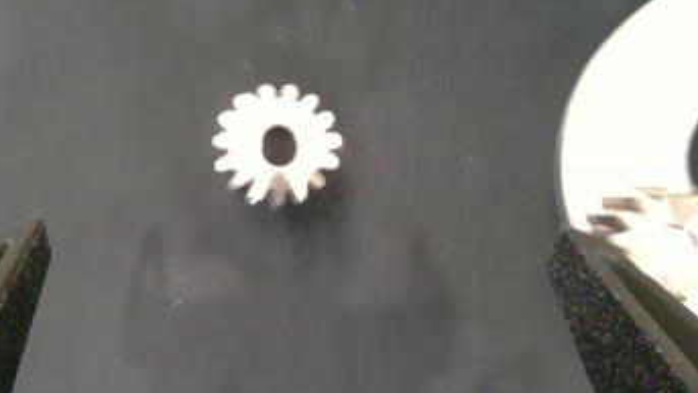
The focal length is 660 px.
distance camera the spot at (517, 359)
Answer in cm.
~27.6 centimetres

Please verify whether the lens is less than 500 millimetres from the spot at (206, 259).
Yes

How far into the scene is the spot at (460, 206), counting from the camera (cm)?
~27.2 centimetres

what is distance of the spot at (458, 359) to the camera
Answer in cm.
~27.3 centimetres

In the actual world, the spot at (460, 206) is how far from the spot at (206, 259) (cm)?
~10.3 centimetres

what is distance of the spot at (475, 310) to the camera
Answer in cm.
~27.3 centimetres

